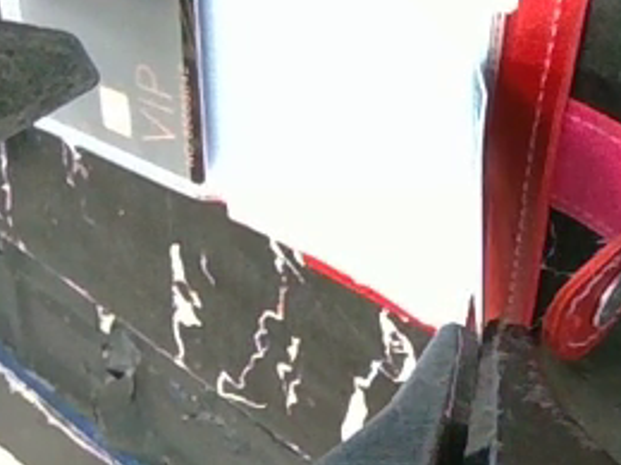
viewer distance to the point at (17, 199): 34 centimetres
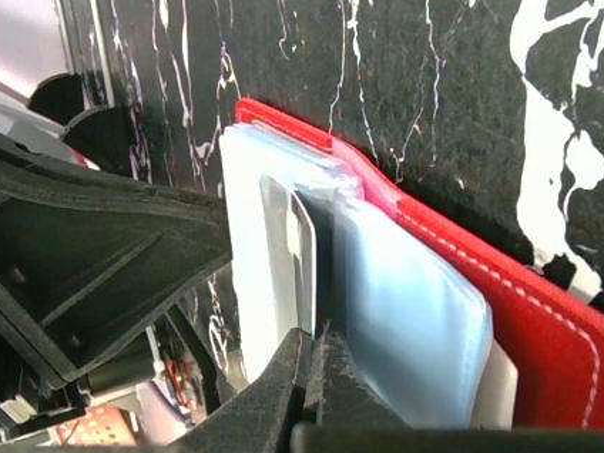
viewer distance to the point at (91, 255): 21 centimetres
